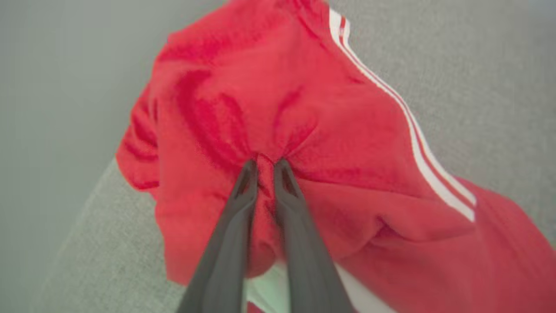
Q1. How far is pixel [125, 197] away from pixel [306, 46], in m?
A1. Around 0.178 m, point to point.

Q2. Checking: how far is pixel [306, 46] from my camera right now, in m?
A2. The camera is 0.152 m from pixel [306, 46].

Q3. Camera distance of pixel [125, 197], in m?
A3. About 0.162 m.

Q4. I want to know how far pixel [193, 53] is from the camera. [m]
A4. Depth: 0.146 m.

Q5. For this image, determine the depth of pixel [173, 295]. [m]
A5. The depth is 0.139 m.

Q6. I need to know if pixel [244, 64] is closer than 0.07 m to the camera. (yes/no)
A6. No.

